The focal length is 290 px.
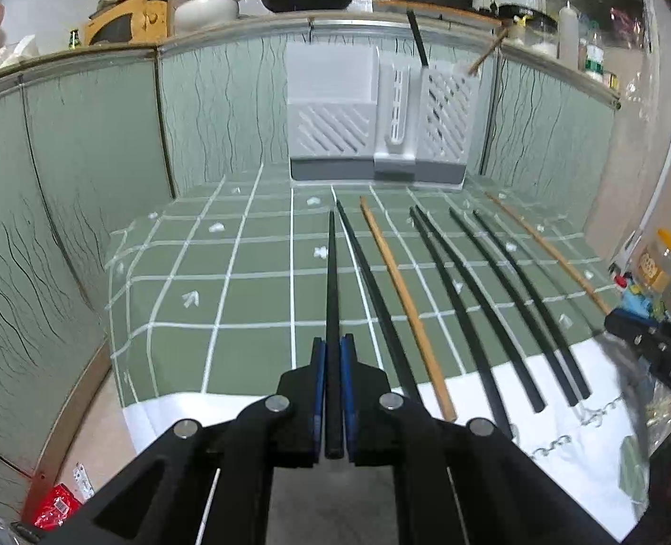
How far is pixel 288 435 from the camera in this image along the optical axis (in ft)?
0.225

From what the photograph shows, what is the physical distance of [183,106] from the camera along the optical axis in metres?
0.635

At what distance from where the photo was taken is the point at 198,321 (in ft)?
0.563

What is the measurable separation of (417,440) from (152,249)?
264 mm

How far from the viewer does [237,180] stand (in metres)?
0.372

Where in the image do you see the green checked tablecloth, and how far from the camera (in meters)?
(235, 294), 0.194 meters

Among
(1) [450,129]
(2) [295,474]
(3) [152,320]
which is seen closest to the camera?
(2) [295,474]

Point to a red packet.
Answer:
[53, 512]

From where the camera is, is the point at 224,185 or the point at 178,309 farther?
the point at 224,185

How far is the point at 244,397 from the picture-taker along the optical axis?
134mm

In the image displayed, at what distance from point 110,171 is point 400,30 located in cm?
76.4

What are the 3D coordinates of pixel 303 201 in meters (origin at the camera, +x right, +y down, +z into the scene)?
(-0.035, -0.078, 0.313)

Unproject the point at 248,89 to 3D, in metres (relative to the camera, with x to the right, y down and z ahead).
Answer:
(-0.216, -0.462, 0.608)

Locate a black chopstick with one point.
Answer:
(331, 266)

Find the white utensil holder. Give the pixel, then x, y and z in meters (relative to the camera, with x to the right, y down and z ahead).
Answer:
[372,114], at (0.044, -0.183, 0.301)

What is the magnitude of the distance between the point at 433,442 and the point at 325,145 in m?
0.325

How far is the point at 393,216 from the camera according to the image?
0.294 meters

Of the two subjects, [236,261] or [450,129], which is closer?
[236,261]

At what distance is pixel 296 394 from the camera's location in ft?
0.279

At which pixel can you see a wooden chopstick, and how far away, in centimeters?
[406,300], 19.2 centimeters

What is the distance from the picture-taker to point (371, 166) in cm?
34.4

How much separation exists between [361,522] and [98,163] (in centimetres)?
77.2
